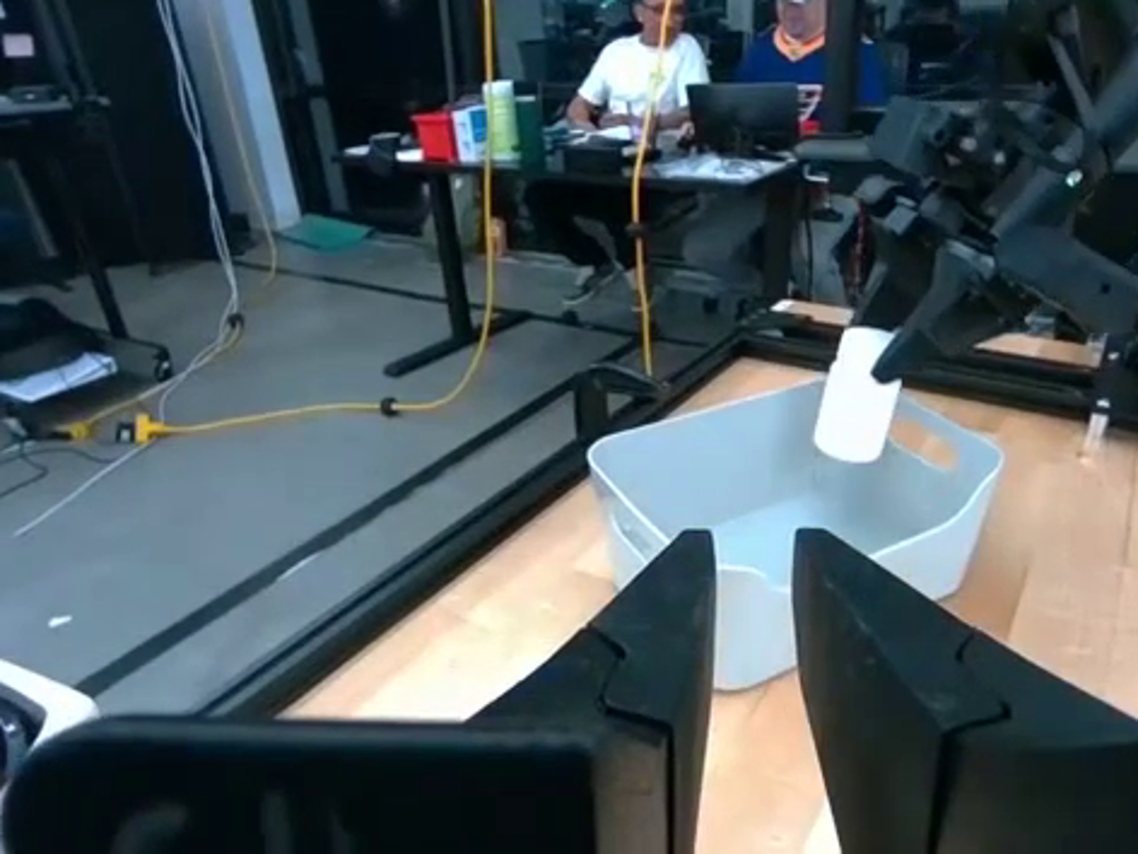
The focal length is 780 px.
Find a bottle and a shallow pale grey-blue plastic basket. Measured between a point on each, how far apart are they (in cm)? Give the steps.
Bottle: pixel (857, 408), depth: about 44.3 cm
Shallow pale grey-blue plastic basket: pixel (717, 469), depth: about 48.1 cm
Gap across the image: about 8.5 cm
Depth gap = 48.1 - 44.3 = 3.8 cm
Total distance = sqrt(gap across the image^2 + depth gap^2) = sqrt(8.5^2 + 3.8^2) = 9.3 cm
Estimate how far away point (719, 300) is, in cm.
283.1
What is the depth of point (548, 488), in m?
0.52
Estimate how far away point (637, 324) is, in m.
3.02
